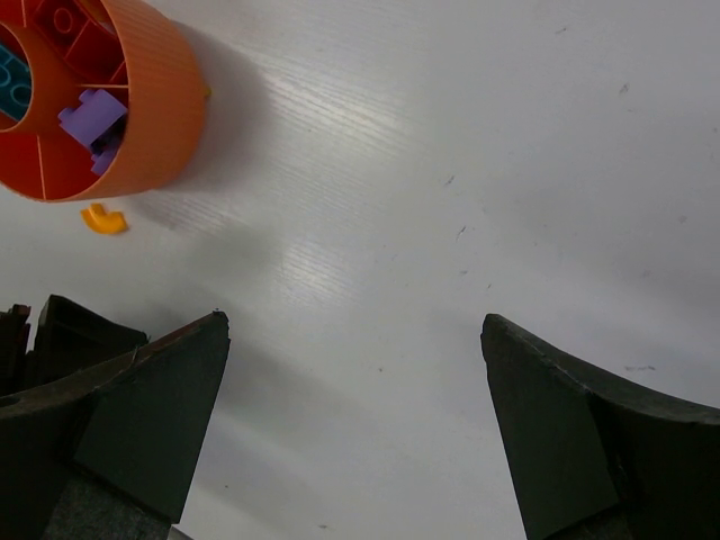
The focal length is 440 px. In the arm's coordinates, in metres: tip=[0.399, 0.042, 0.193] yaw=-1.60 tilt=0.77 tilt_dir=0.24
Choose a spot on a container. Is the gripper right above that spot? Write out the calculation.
Container: pixel (152, 101)
Going straight down, the gripper lands at: (427, 260)
Error right in the picture ≈ -0.161 m
Error up in the picture ≈ 0.105 m
Picture right, in the arm's axes = (cos(yaw), sin(yaw)) = (cos(-1.60), sin(-1.60)) = (-0.029, -1.000)
Picture up, in the arm's axes = (-sin(yaw), cos(yaw)) = (1.000, -0.029)
Move = error right × picture right + error up × picture up = -0.161 × (-0.029, -1.000) + 0.105 × (1.000, -0.029) = (0.110, 0.158) m
Target = tip + move = (0.399, 0.042) + (0.110, 0.158) = (0.509, 0.200) m
Length of the move = √(0.110² + 0.158²) = 0.193 m
Lined up (within 0.02 m)? 0.193 ≥ 0.02, so no
